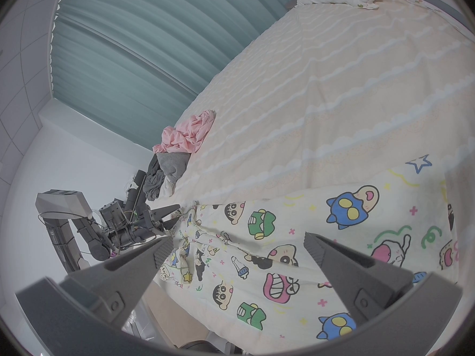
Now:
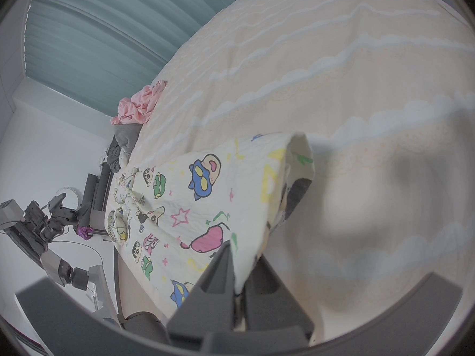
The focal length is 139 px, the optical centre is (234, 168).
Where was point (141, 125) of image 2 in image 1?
[189, 154]
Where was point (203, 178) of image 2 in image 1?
[352, 208]
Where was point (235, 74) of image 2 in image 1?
[338, 110]
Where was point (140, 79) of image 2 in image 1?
[170, 110]
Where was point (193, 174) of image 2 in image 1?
[333, 207]
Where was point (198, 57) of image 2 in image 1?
[257, 88]
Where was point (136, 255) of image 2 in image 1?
[221, 301]
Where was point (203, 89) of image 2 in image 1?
[297, 121]
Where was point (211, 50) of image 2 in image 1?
[276, 82]
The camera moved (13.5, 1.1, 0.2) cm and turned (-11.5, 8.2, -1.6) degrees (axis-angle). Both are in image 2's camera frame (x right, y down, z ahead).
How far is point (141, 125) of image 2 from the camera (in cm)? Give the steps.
Match in image 1: (189, 154)
Lens distortion: too large to triangulate
Estimated depth: about 51.1 cm
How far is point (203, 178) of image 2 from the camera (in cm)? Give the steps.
Match in image 1: (352, 208)
Lens distortion: too large to triangulate
Estimated depth: about 13.3 cm
